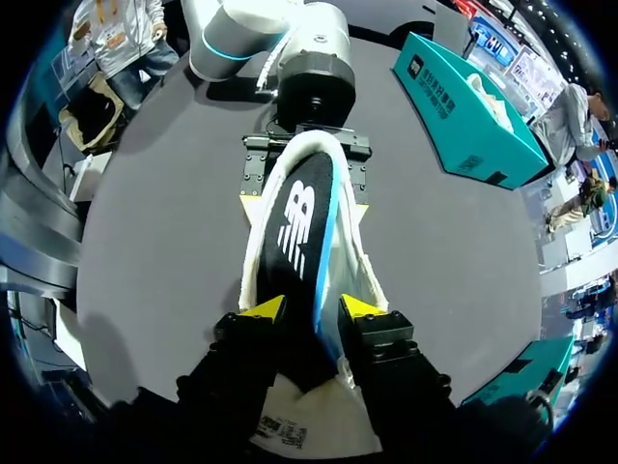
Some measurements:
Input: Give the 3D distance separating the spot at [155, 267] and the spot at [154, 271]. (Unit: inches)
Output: 0.2
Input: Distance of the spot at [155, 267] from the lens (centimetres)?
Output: 18.5
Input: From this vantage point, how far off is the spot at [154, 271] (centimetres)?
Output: 18.4
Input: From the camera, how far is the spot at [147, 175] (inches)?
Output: 8.8
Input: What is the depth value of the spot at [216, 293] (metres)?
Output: 0.189
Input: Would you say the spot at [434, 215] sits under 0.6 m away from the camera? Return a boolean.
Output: True
